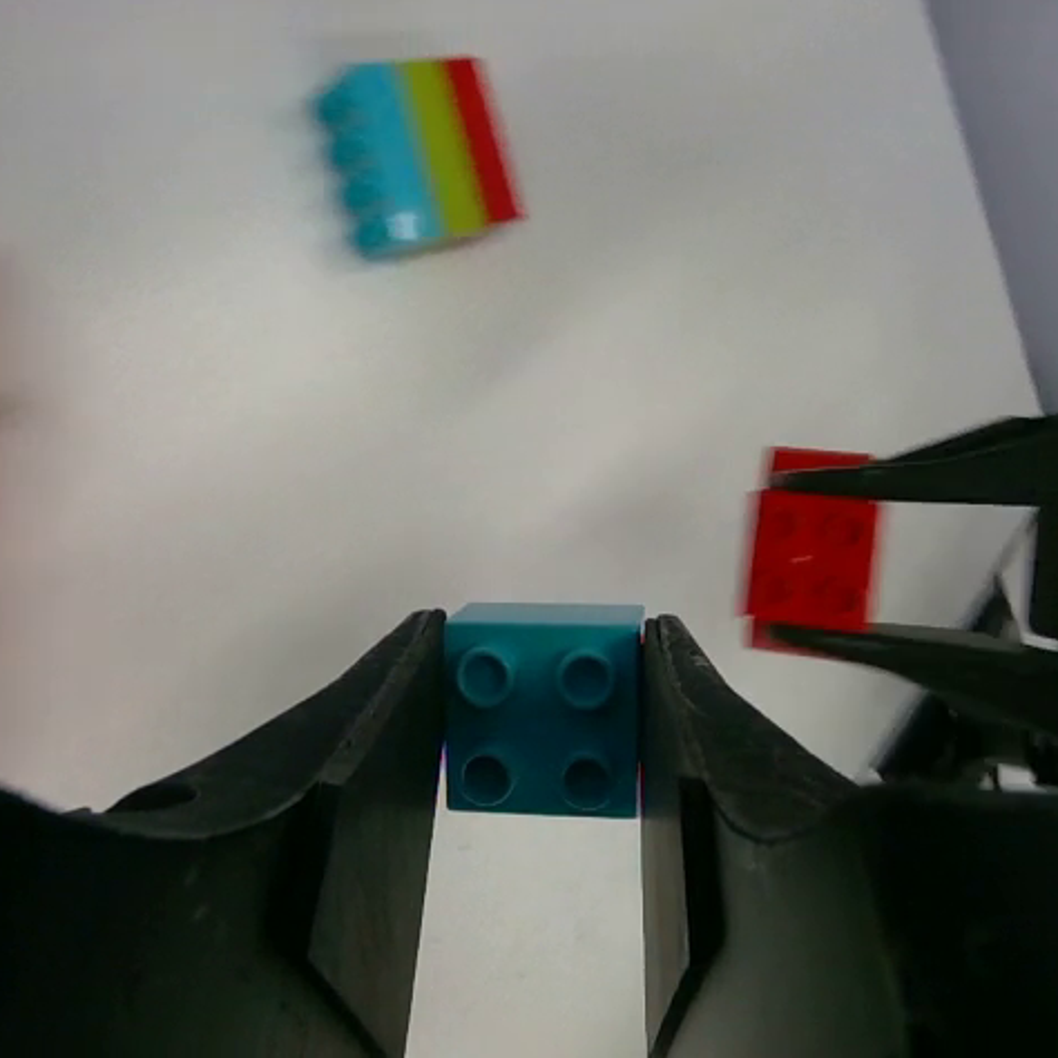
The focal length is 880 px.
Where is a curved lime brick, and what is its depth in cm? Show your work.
Location: (436, 110)
Edges: (422, 61), (467, 234)
Size in pixels = √((467 - 422)² + (234 - 61)²) = 179 px
Physical size ≈ 6.2 cm
Distance from the camera = focal length · physical size / size in pixels = 880 · 6.2 / 179 = 30.5 cm
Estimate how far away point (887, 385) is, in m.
0.577
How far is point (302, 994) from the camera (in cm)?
7.2
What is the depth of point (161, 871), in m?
0.047
